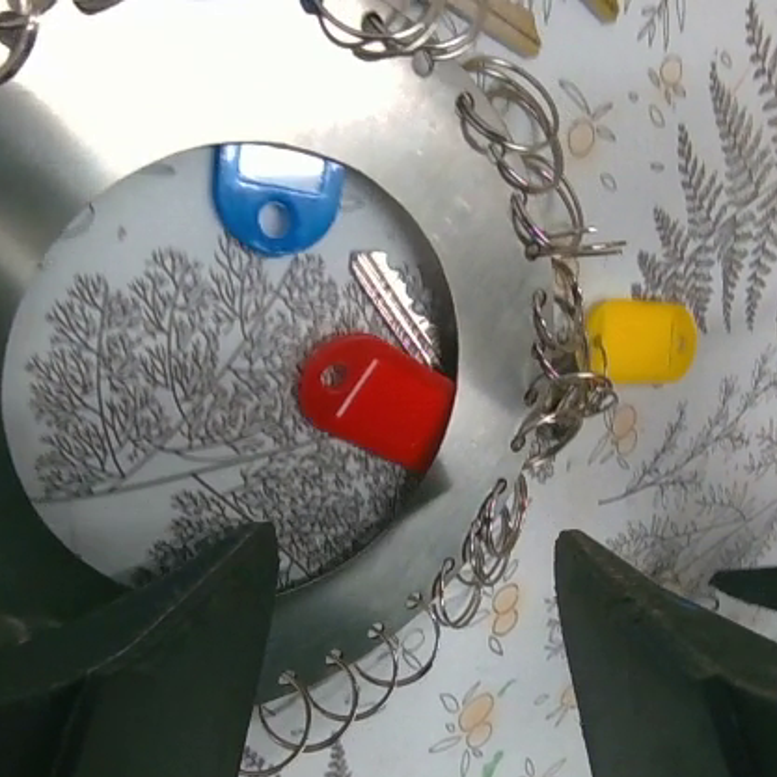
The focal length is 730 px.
Which side of the yellow key at <641, 340>, left or right from the camera's view, can a gripper come in from sideways with no risk of bumping the red key at <368, 392>?
right
Was the camera aimed too far right to have the yellow key at <641, 340> centred?
no
